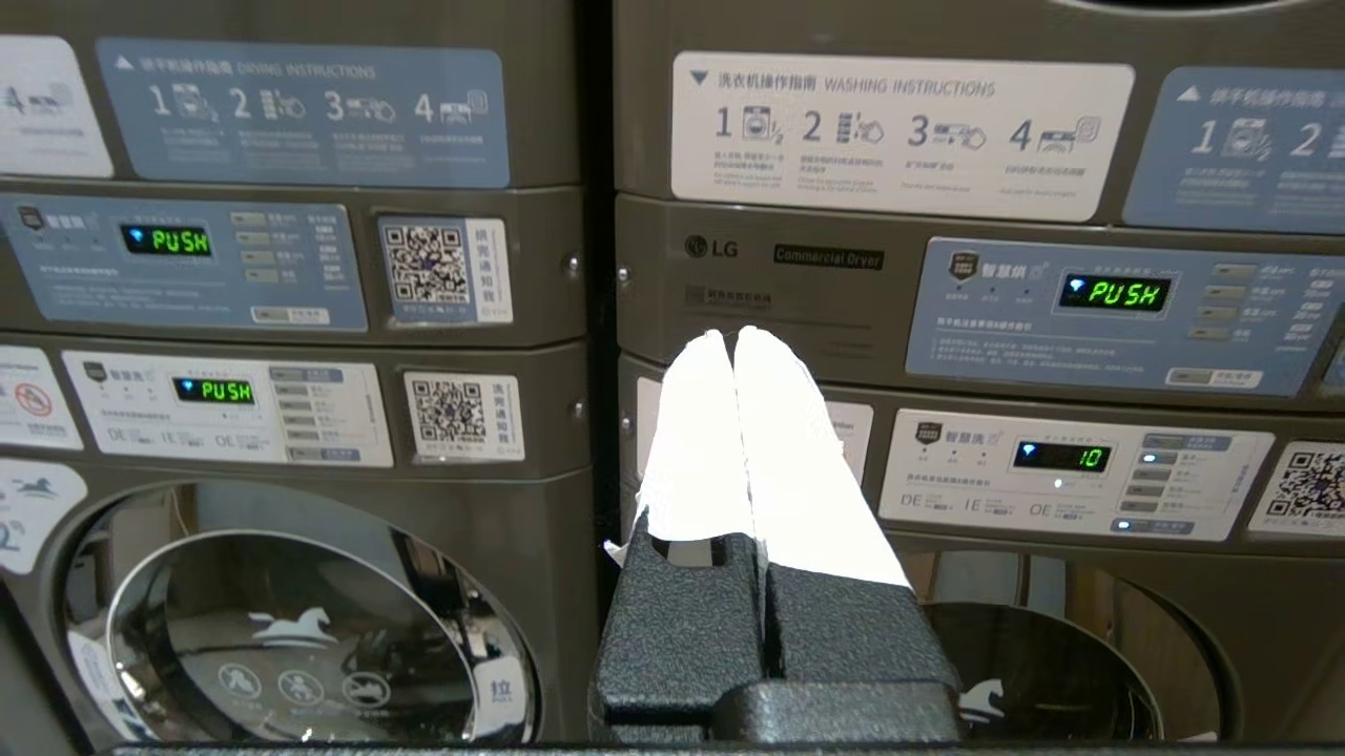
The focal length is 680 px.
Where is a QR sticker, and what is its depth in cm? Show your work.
Position in the image: (464, 402)
Endpoints: (411, 418), (520, 415)
Apparent size = √((520 − 411)² + (418 − 415)²) = 109 px
True size ≈ 9.8 cm
Depth = focal length × true size ÷ apparent size = 680 × 9.8 ÷ 109 = 61.1 cm
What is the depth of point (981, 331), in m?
0.49
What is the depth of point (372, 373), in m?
0.59
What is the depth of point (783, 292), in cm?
50.3
